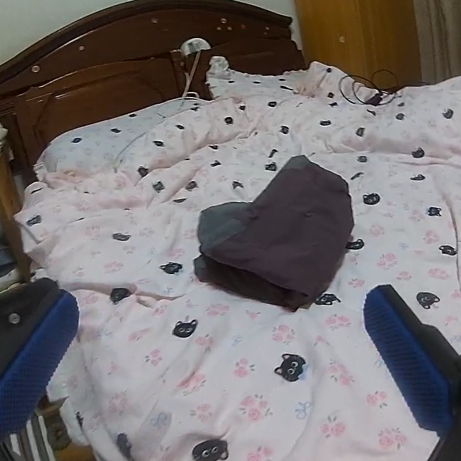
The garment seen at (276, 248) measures one hundred eighty-eight millimetres across.
